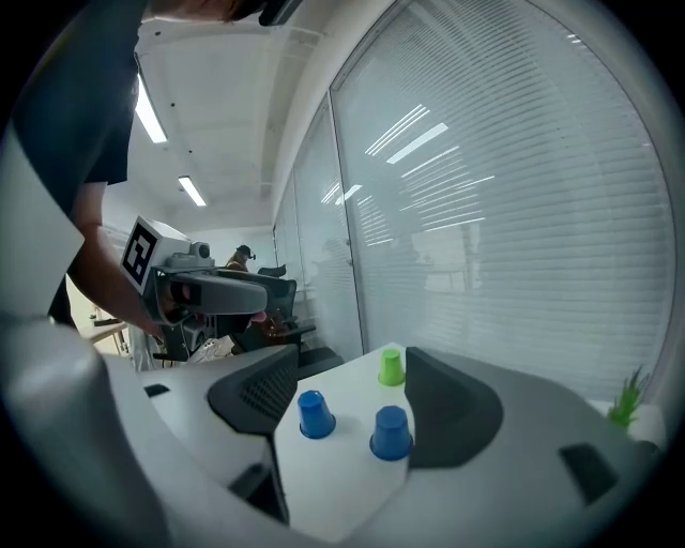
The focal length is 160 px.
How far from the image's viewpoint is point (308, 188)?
4.353 feet

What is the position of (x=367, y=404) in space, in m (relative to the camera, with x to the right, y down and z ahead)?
(0.050, 0.306, 0.301)

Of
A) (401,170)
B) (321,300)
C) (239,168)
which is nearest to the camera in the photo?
(401,170)

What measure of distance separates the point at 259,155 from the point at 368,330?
143.43 inches

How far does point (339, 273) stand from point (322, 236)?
34.1 centimetres

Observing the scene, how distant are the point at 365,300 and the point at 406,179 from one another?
1.840 feet

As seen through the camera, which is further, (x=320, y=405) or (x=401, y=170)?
(x=401, y=170)

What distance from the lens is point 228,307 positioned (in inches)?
4.36

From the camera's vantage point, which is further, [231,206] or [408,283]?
[231,206]

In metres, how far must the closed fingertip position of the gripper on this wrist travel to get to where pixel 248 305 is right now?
0.076

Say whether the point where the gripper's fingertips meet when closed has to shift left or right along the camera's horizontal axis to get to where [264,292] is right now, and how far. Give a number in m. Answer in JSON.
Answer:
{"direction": "left", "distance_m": 0.060}

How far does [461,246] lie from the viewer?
382mm

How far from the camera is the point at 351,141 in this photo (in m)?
0.707

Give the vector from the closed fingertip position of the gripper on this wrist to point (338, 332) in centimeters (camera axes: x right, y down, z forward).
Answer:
(-4.1, 39.8, 99.0)

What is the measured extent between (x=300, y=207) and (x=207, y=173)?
3.073 metres

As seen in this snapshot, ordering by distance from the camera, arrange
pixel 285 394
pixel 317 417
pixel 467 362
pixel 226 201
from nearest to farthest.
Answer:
1. pixel 285 394
2. pixel 317 417
3. pixel 467 362
4. pixel 226 201

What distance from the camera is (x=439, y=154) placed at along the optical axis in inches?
14.95

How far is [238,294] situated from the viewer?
114mm

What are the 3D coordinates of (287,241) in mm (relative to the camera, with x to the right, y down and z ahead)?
(-918, -431, 2451)

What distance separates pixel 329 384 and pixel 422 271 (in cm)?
44.3

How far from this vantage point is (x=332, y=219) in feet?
3.196

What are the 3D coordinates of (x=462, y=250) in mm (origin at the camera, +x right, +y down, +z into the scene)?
(318, -48, 381)

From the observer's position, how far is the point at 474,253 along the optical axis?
0.355 meters

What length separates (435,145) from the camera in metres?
0.381

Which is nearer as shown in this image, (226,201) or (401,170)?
(401,170)

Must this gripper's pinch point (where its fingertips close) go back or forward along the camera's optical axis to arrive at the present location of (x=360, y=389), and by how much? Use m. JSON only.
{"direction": "forward", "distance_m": 0.247}

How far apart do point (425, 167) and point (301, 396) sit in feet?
2.196
